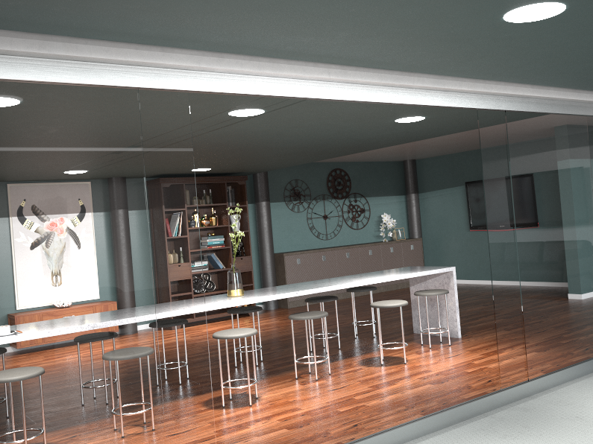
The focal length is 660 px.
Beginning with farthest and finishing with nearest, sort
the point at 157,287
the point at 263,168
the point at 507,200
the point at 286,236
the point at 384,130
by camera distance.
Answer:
the point at 286,236 > the point at 263,168 > the point at 384,130 > the point at 507,200 > the point at 157,287

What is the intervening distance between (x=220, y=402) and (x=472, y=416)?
5.98 feet

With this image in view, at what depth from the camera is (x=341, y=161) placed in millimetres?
10983

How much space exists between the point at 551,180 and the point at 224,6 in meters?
3.08

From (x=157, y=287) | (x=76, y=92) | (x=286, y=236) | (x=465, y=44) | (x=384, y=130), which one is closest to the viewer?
(x=76, y=92)

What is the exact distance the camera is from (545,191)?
4.54m

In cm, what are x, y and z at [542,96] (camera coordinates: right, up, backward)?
(167, 85, -443)

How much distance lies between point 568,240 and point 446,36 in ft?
7.68

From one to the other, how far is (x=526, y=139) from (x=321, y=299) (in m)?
2.62

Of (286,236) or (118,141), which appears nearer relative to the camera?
(118,141)

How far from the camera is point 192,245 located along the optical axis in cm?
296

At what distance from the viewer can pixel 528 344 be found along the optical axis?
4.34 metres

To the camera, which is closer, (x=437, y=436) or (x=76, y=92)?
(x=76, y=92)

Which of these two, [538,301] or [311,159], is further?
[311,159]

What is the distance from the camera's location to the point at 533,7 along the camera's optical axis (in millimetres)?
2592

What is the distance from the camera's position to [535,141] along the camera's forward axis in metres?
4.50

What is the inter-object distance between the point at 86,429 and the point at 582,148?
393 centimetres

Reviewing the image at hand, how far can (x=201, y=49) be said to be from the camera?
9.43 feet

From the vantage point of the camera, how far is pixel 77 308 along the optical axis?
2.65 m

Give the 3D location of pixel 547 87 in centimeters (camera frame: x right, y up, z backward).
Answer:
(171, 92, -446)

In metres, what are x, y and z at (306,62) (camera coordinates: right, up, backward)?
(0.05, 0.79, -3.26)

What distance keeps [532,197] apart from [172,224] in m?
2.65

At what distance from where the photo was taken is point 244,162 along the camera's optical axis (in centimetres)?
792
